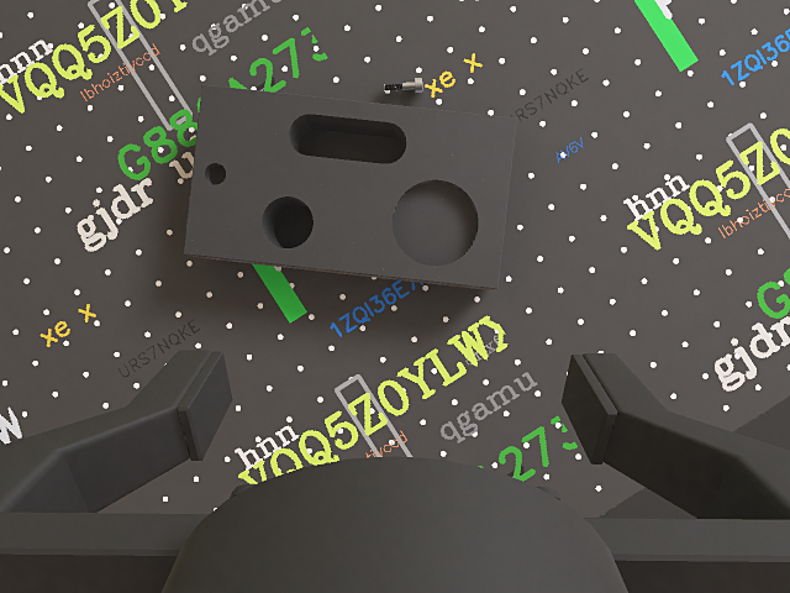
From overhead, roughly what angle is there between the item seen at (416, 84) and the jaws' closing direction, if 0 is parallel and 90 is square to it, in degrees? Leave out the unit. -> 4
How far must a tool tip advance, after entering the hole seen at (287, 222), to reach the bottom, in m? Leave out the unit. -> 0.02
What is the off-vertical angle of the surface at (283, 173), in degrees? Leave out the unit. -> 90
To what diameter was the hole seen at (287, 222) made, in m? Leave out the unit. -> 0.03
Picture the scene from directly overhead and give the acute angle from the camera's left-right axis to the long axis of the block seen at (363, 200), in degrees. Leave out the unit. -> 6
